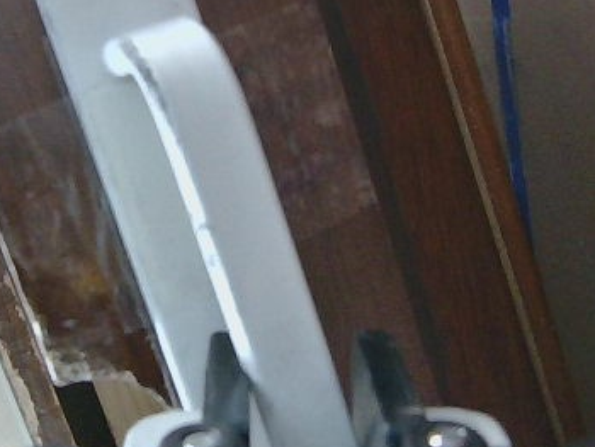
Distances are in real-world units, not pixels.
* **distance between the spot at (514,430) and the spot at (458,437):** 23.7cm
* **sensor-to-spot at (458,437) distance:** 11.3cm
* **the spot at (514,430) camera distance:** 33.5cm
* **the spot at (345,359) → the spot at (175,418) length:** 14.5cm
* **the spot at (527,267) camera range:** 33.0cm
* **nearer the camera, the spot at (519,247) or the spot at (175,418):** The spot at (175,418)
